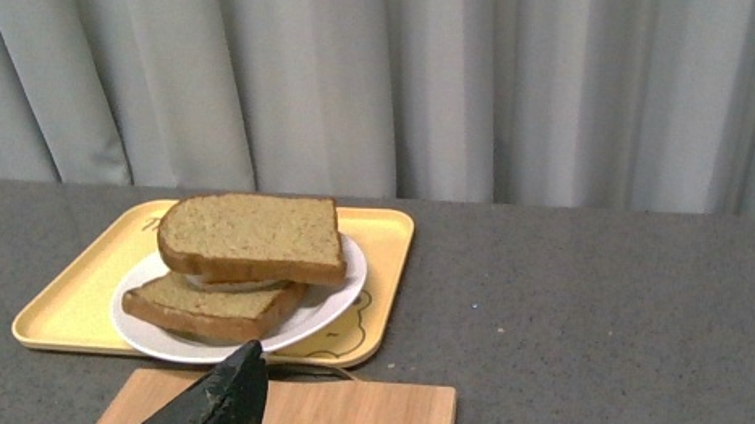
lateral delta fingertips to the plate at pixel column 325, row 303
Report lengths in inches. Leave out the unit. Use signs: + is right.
-4.8
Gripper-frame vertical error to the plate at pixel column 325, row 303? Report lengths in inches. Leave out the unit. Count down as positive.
9.9
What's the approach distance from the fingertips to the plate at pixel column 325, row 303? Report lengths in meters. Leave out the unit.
0.335
